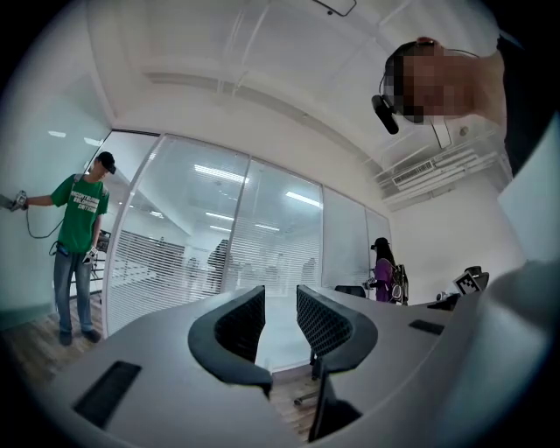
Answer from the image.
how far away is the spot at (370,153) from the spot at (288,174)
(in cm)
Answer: Around 183.9 cm
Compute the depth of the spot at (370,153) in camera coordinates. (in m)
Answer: Around 2.030 m
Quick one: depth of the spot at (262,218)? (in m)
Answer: Around 1.246 m
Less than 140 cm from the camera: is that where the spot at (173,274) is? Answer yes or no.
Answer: Yes
